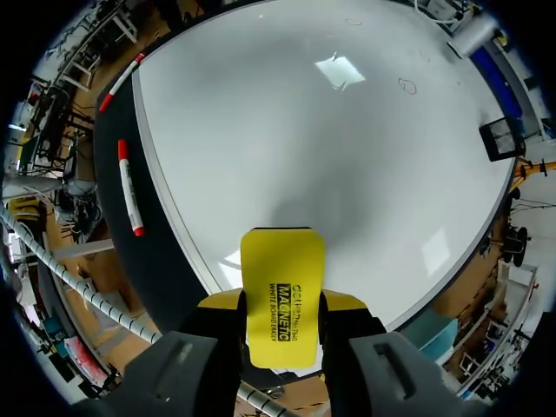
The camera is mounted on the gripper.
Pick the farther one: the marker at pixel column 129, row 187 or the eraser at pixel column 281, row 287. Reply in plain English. That would be the marker.
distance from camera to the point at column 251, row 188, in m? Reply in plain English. 0.173 metres, roughly.
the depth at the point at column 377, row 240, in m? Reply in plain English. Roughly 0.171 metres from the viewpoint.
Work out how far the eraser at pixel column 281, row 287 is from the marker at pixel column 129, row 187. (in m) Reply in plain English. Estimated: 0.225 metres.
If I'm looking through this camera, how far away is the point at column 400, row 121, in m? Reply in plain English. The camera is 0.169 metres from the point at column 400, row 121.
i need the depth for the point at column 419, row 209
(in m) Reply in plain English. Looks like 0.170 metres.
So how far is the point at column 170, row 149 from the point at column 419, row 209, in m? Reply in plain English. Approximately 0.296 metres.
